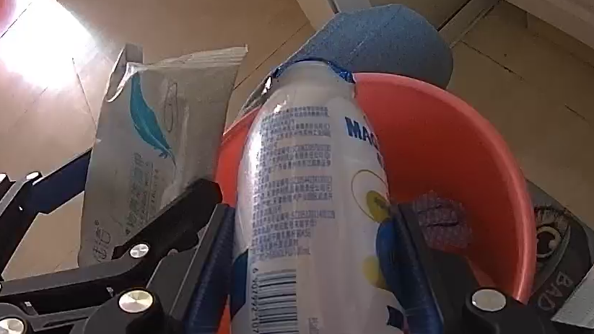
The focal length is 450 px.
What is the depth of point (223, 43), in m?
1.194
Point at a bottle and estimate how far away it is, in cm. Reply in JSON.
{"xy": [317, 325], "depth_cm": 8.3}
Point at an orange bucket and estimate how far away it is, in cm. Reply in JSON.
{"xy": [438, 146], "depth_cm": 27.4}
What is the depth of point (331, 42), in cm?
34.1
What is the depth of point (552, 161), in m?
0.680
